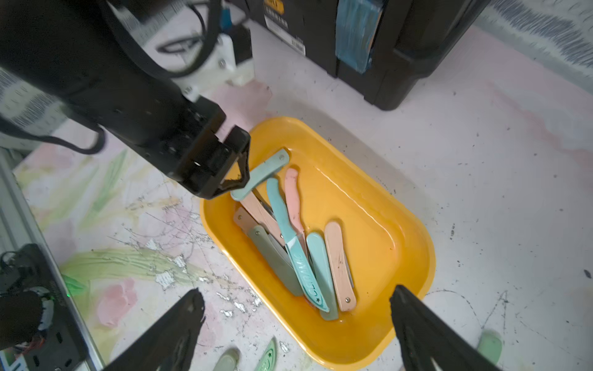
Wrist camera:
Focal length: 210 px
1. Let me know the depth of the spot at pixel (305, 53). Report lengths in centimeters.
That's 32.5cm.
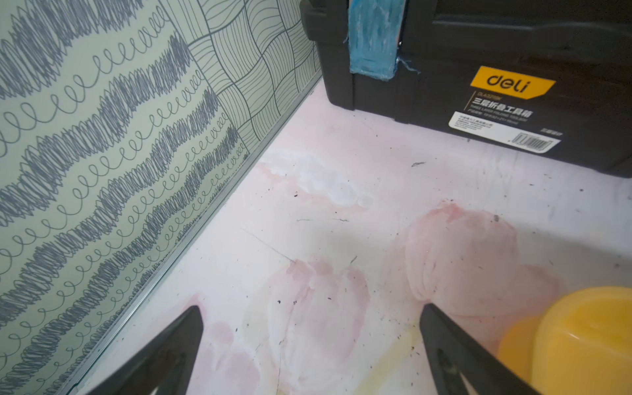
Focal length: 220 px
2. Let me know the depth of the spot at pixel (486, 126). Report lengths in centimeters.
That's 21.4cm.
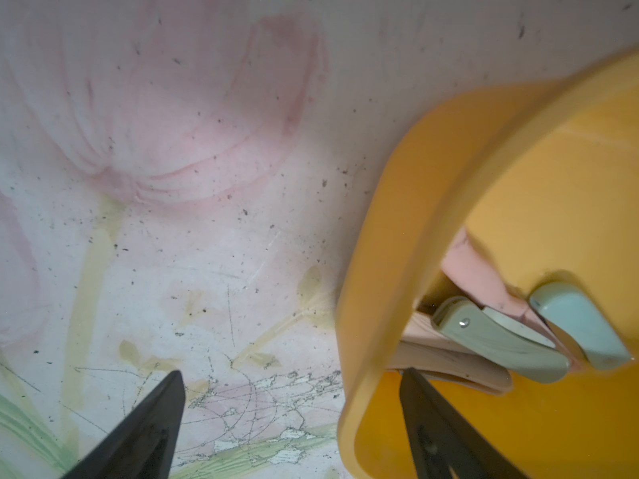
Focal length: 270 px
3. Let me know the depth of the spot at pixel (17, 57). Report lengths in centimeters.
That's 8.2cm.
